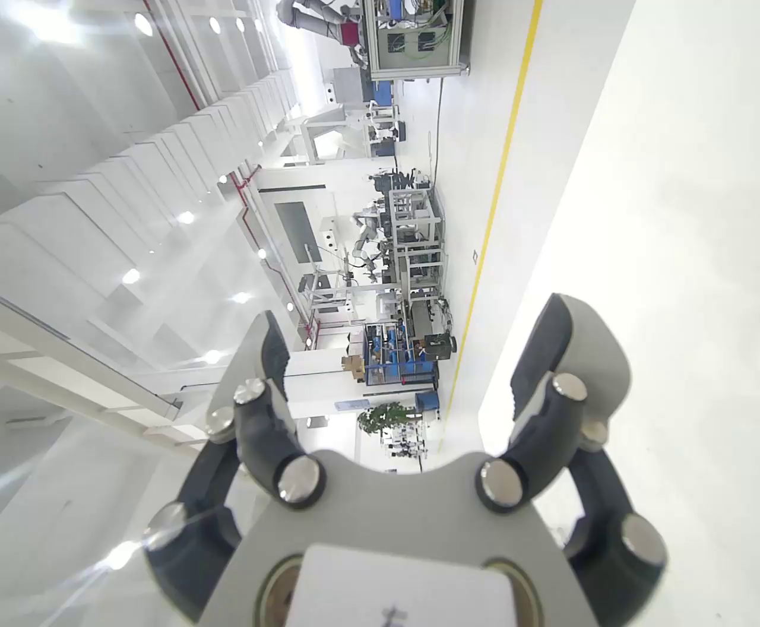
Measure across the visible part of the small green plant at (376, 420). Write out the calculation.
True size ≈ 112.6 cm
Edge pixels: (359, 428), (406, 407)
Size in pixels = sqrt((406 - 359)^2 + (428 - 407)^2) = 51 px
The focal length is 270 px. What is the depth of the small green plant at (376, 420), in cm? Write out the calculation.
Distance from the camera = focal length * true size / size in pixels = 270 * 112.6 / 51 = 596.1 cm
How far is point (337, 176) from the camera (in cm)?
632.1
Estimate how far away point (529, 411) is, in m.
0.074
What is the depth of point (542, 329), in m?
0.094
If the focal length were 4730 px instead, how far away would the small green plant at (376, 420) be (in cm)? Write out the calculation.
Distance from the camera = focal length * true size / size in pixels = 4730 * 112.6 / 51 = 10443.1 cm
